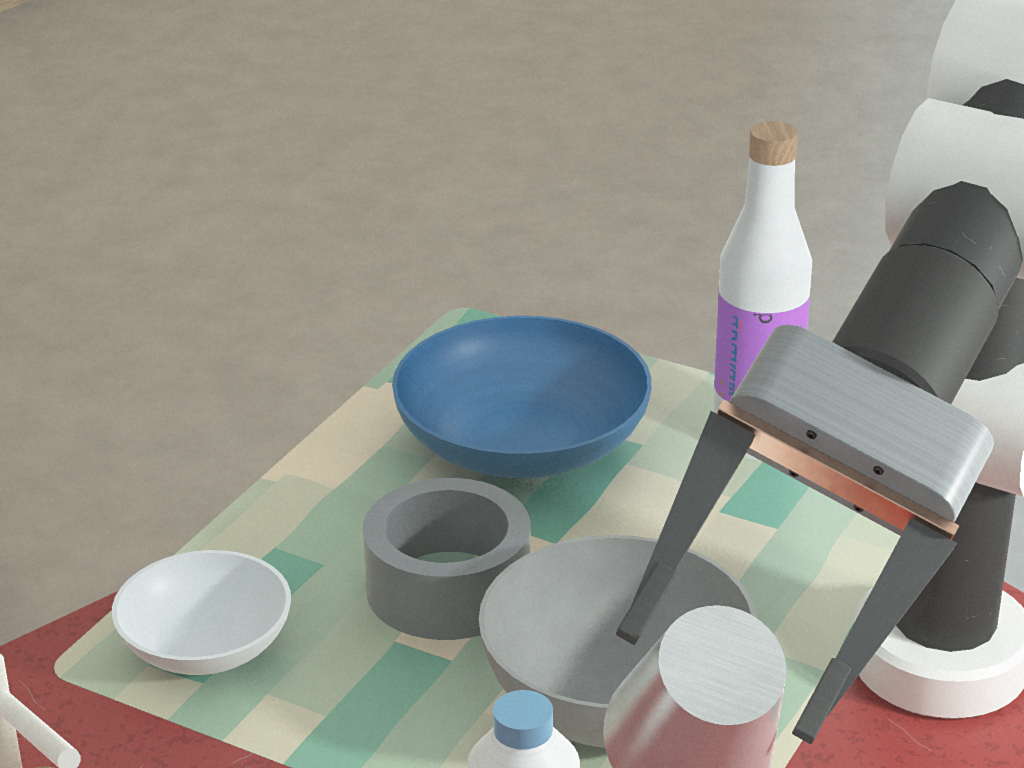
1. Can you tell how far the cup seen at column 700, row 696 is from the camera?
a: 0.90 metres
b: 1.78 metres
a
2. need distance the bottle seen at column 761, row 261 to the bowl seen at column 202, row 611
a: 0.26 metres
b: 0.42 metres
c: 0.66 metres
d: 1.06 metres
b
3. the bottle seen at column 761, row 261 further than 2.4 metres from cam
a: No
b: Yes
a
4. I'd like the distance from the camera to the bowl seen at column 202, row 611.
a: 4.33 metres
b: 7.80 metres
c: 1.34 metres
d: 2.41 metres
c
